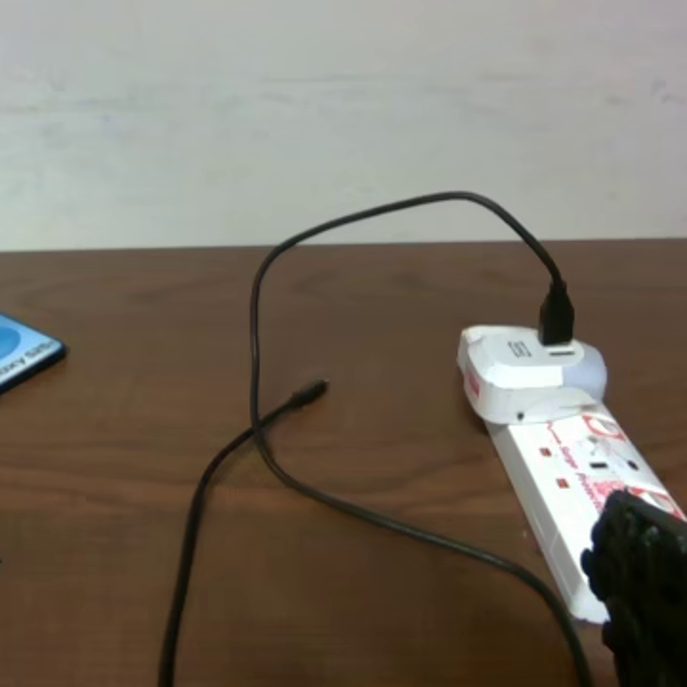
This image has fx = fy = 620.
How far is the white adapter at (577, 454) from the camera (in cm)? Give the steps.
Actual size ≈ 6.4 cm
Opposite edges: (514, 485), (622, 433)
Size in the image = √((622 - 514)² + (485 - 433)²) = 120 px
Distance from the camera = focal length × actual size / size in the image = 620 × 6.4 / 120 = 33.1 cm
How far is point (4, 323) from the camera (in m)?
0.470
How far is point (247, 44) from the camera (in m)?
0.519
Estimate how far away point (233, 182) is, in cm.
58.1
